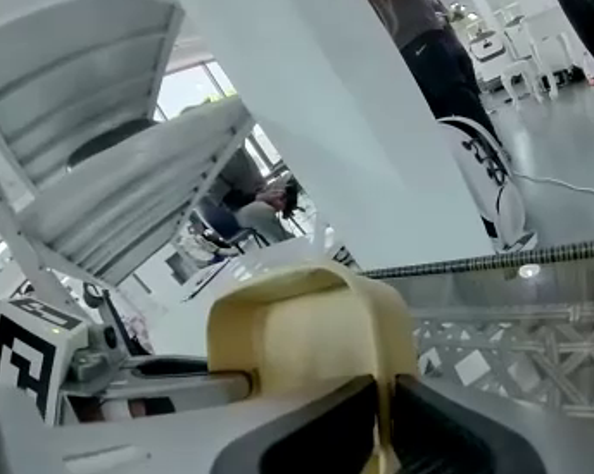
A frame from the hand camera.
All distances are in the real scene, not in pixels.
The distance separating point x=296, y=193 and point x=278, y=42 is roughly 0.986 metres.
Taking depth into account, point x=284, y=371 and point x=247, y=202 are 1.488 metres apart.
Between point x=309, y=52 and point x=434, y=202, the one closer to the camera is point x=309, y=52.
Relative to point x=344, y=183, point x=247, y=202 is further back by 1.164 metres.
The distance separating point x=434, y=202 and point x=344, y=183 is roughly 0.165 metres.
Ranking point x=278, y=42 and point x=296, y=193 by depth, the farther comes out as point x=296, y=193.
